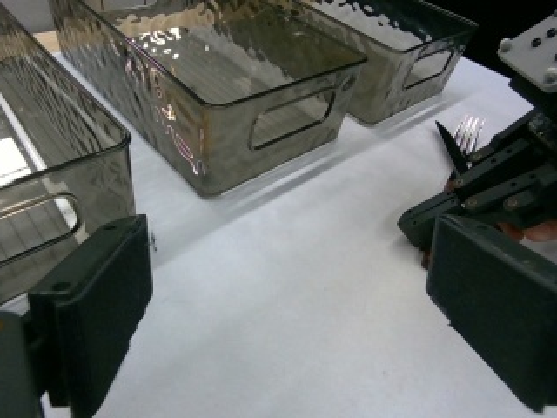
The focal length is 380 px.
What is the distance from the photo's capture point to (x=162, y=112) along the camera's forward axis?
0.257 m

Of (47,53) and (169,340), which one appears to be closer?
(169,340)

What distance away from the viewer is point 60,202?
232mm

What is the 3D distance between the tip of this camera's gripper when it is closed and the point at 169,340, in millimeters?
117

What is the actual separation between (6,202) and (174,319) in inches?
3.89

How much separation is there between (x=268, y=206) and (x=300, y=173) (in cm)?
4.8

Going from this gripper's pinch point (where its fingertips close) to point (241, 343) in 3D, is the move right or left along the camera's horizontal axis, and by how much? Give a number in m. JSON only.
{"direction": "left", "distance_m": 0.024}

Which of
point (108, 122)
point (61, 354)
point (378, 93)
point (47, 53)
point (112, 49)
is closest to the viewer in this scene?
point (61, 354)

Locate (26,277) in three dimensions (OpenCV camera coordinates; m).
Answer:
(-0.131, 0.036, 0.189)

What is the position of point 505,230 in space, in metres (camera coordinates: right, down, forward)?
(0.140, 0.013, 0.238)

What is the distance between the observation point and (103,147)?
0.713 ft

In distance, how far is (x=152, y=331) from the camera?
195mm

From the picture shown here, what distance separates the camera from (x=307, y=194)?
0.290 m

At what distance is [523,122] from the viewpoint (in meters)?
0.247

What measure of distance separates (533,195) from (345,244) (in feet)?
0.365

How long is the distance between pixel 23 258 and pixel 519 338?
0.203 meters

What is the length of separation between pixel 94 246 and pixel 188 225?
17.2 centimetres

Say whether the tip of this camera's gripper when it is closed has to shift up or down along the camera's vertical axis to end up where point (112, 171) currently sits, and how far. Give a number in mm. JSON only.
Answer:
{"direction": "up", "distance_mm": 26}

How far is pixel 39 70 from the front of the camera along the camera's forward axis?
252mm

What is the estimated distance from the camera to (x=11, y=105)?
29.6 cm

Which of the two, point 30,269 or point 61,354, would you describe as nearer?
point 61,354

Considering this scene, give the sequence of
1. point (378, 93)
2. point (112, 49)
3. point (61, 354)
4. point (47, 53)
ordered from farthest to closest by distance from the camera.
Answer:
point (378, 93)
point (112, 49)
point (47, 53)
point (61, 354)

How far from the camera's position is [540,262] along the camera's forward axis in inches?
2.90

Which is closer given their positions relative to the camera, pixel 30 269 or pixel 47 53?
pixel 30 269

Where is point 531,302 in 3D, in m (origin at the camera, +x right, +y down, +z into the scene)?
(0.045, 0.017, 0.070)

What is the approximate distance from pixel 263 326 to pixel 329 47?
23.2 centimetres

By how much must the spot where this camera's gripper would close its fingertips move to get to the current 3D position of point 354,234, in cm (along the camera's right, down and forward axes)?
(4.9, 1.0, 15.7)
